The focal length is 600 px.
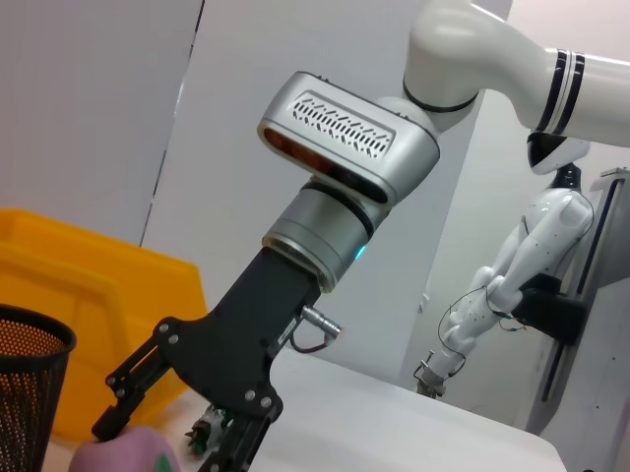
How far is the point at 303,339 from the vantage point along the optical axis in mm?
819

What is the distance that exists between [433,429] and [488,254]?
177.3cm

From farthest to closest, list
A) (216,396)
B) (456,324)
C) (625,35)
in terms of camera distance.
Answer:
1. (625,35)
2. (456,324)
3. (216,396)

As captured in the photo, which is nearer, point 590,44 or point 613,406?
point 613,406

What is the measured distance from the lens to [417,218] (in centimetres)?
79.2

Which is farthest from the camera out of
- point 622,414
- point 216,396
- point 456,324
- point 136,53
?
point 456,324

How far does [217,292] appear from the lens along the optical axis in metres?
0.840

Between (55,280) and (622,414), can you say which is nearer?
(55,280)

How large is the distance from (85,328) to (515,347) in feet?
7.224

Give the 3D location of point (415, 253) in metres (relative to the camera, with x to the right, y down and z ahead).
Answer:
(0.143, 0.019, 0.794)

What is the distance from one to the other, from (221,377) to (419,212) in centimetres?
51.7

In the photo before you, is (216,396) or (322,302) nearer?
(216,396)

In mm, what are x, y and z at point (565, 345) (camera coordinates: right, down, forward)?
(806, 336, 1895)

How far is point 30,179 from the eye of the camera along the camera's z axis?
60.8 cm

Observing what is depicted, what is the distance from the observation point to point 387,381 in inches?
31.65

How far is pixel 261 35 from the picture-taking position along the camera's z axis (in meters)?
0.817

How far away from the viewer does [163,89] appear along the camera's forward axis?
0.800 metres

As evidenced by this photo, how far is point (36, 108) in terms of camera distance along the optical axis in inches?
23.19

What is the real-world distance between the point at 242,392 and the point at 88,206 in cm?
47.1

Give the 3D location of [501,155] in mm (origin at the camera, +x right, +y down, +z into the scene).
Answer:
(738, -318, 2303)

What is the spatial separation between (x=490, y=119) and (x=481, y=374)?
99.5 centimetres

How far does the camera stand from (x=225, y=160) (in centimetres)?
83.0

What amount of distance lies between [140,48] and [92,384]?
18.00 inches
